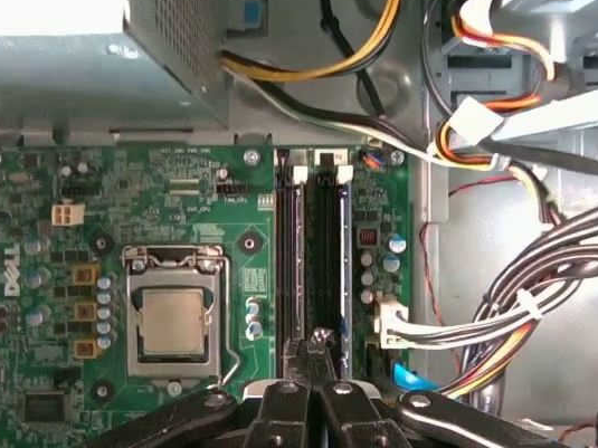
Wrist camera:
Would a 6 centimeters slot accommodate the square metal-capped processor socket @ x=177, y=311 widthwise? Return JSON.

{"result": true}

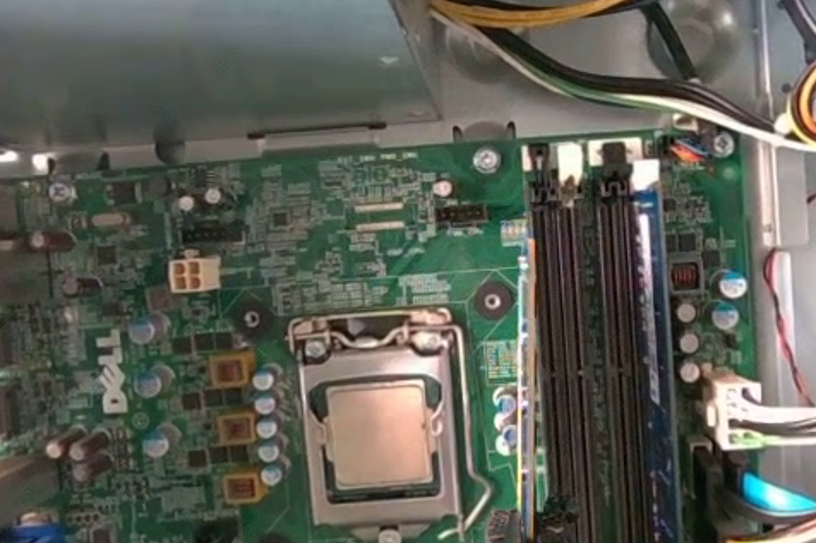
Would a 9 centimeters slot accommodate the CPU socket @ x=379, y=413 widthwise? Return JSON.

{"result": true}

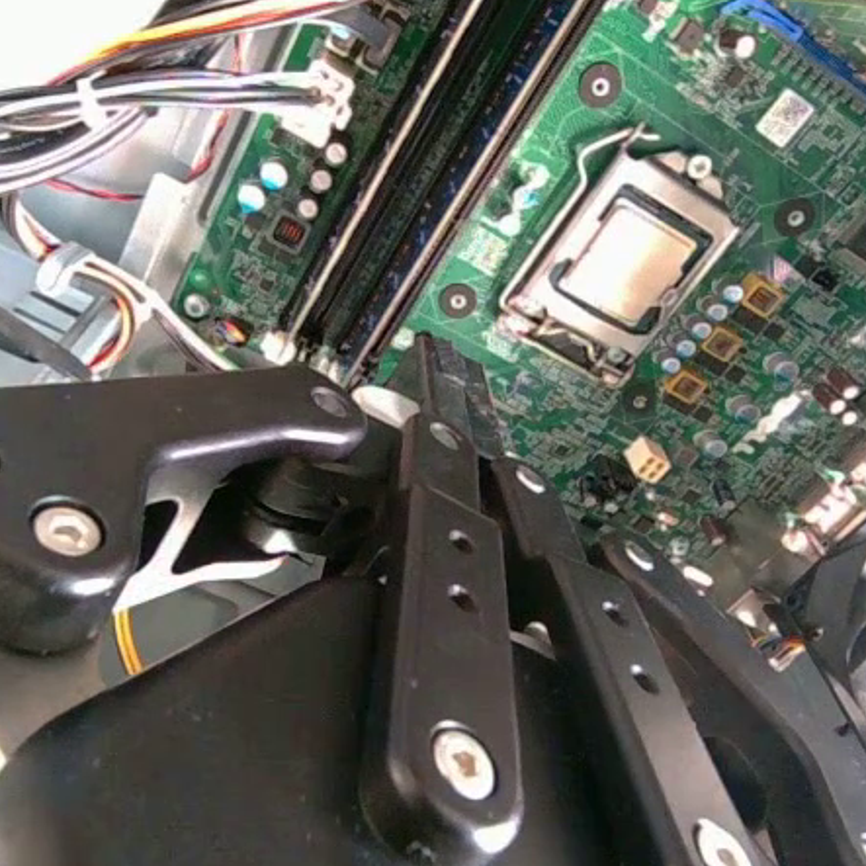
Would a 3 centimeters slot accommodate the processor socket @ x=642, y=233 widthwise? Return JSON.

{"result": false}

